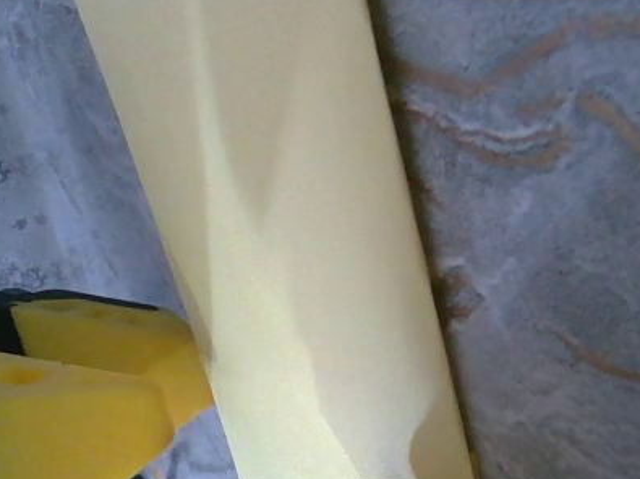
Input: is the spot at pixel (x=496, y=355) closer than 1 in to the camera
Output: No.
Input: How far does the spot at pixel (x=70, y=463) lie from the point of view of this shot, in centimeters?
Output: About 12.1 cm.
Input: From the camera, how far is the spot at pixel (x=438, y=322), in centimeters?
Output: That's 7.2 cm.
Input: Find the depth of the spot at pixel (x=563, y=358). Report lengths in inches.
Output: That's 2.2 in.
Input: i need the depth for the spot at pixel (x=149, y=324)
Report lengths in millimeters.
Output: 173 mm, roughly.
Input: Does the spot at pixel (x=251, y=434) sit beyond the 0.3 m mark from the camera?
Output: No.
